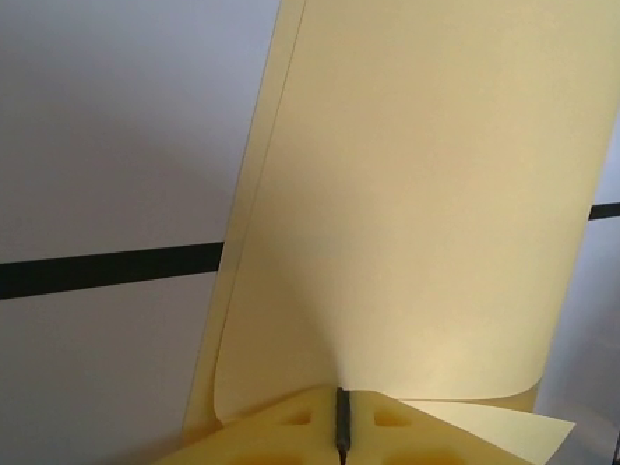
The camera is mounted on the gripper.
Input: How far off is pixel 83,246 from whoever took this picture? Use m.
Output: 0.064 metres
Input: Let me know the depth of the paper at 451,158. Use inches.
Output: 3.9 inches
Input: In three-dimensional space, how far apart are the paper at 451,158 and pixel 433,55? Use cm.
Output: 1.9 centimetres
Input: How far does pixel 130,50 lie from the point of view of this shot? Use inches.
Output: 2.4 inches
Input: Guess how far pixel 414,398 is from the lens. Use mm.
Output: 110 millimetres
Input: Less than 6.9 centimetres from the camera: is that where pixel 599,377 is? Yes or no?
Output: no
